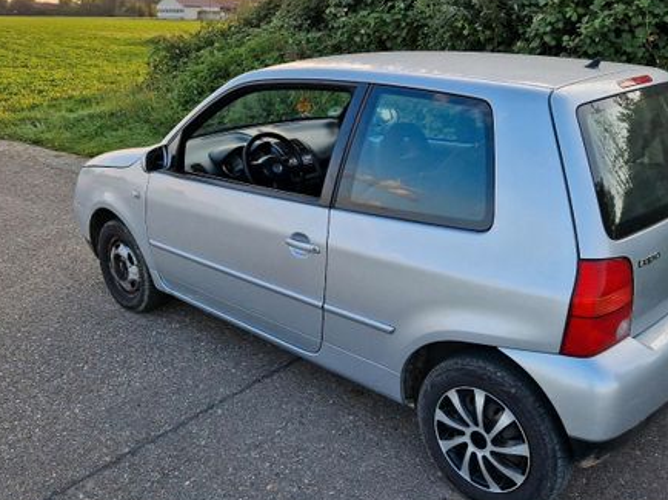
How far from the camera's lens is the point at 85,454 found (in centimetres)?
293

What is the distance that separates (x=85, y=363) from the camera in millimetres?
3656

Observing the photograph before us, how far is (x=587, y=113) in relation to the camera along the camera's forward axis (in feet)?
7.36

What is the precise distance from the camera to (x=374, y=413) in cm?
316

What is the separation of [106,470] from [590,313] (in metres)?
2.07

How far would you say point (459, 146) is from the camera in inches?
95.5

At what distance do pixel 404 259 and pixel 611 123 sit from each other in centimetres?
91

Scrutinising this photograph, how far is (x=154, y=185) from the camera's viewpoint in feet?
12.0

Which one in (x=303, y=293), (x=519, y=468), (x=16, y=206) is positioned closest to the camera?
(x=519, y=468)

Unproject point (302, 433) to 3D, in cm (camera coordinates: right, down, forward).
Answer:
(-14, 84, 303)

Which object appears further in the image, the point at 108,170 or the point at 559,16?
the point at 559,16

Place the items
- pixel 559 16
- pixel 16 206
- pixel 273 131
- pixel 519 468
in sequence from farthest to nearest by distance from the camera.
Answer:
pixel 16 206 > pixel 559 16 > pixel 273 131 > pixel 519 468

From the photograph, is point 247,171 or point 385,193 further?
point 247,171

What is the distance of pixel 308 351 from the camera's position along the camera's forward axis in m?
3.09

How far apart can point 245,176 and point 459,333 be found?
58.5 inches

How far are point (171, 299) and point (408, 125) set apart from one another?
2321 mm

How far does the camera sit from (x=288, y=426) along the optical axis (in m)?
3.07

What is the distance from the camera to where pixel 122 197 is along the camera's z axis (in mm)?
3905

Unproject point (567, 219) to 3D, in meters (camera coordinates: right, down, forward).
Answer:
(0.77, -0.10, 2.12)

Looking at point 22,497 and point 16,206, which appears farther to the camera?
point 16,206

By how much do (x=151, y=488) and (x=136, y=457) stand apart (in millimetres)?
229

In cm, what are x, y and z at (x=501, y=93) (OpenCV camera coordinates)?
(61, -57, 233)

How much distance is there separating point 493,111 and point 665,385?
115 cm
